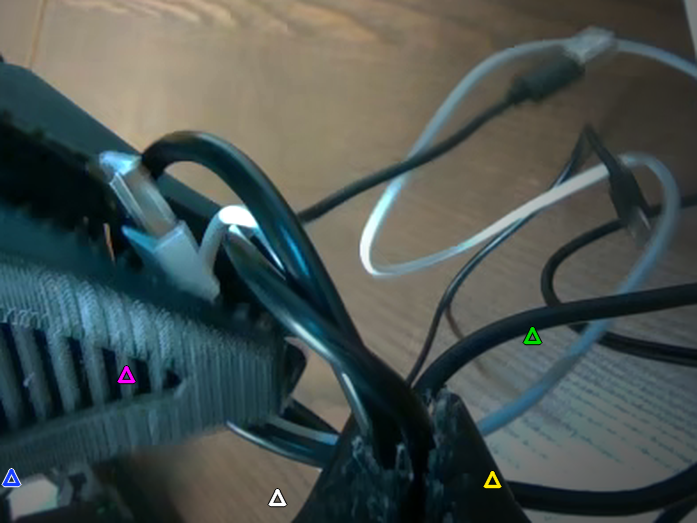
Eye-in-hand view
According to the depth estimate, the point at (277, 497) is 14.4 inches from the camera.
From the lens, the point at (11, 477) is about 3.7 inches away.
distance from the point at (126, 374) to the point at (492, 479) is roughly 2.1 inches
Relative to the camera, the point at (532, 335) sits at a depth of 9.7 inches.
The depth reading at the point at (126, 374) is 3.4 inches.
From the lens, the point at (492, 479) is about 2.6 inches away.
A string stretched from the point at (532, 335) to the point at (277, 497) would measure 8.1 inches.
